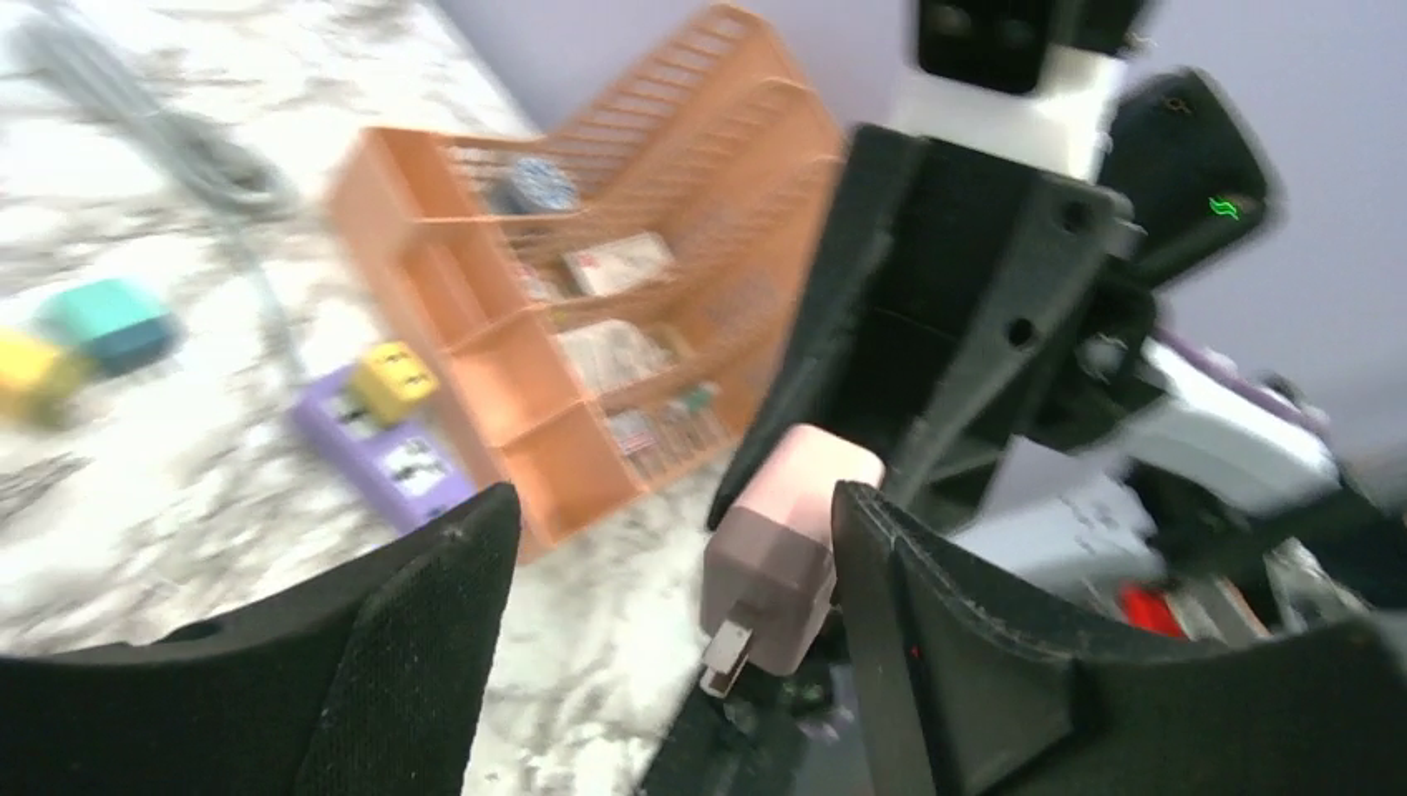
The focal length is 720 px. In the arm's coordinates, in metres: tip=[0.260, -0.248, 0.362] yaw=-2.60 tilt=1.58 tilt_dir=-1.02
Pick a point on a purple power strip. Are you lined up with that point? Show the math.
Purple power strip: at (394, 463)
Spot straight below the gripper: below the picture
Offset right in the picture ≈ 0.025 m
Offset up in the picture ≈ 0.194 m
Picture right, in the arm's axes = (cos(yaw), sin(yaw)) = (cos(-2.60), sin(-2.60)) = (-0.857, -0.516)
Picture up, in the arm's axes = (-sin(yaw), cos(yaw)) = (0.516, -0.857)
Move = offset right × picture right + offset up × picture up = 0.025 × (-0.857, -0.516) + 0.194 × (0.516, -0.857) = (0.079, -0.179) m
Goal = tip + move = (0.260, -0.248) + (0.079, -0.179) = (0.339, -0.427) m
Distance to move = √(0.079² + (-0.179)²) = 0.196 m
Lined up (within 0.02 m)? 0.196 ≥ 0.02, so no
